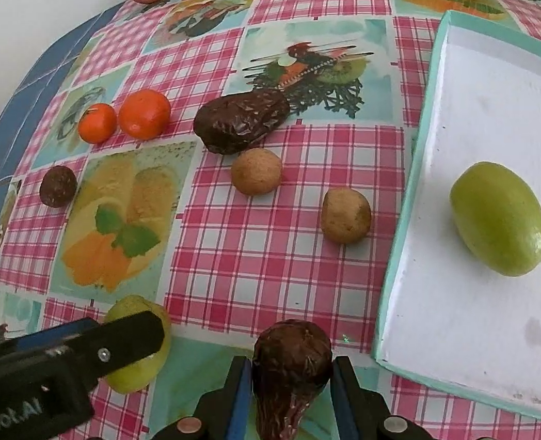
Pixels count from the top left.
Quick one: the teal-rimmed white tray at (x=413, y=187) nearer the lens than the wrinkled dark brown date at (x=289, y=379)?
nope
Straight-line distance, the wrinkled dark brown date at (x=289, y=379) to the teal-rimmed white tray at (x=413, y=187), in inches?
3.7 inches
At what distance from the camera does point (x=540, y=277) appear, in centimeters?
11.1 centimeters
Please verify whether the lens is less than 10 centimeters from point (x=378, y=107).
nope
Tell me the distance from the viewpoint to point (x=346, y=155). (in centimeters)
16.9 centimeters
